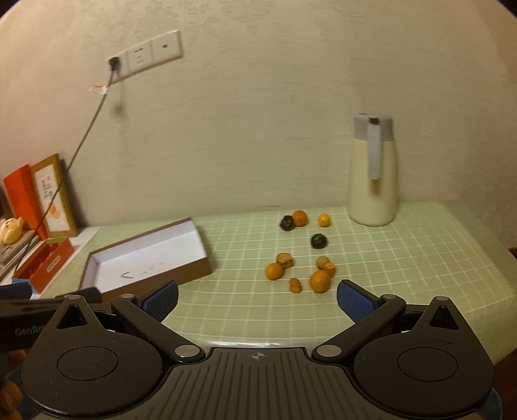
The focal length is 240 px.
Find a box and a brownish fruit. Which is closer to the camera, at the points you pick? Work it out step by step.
Box: pixel (135, 264), depth ≈ 57.6 cm
Brownish fruit: pixel (320, 279), depth ≈ 41.4 cm
Compare the depths: 41.4 < 57.6
Closer to the camera: brownish fruit
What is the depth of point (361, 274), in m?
0.45
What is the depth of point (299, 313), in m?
0.39
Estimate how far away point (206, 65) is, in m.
0.54
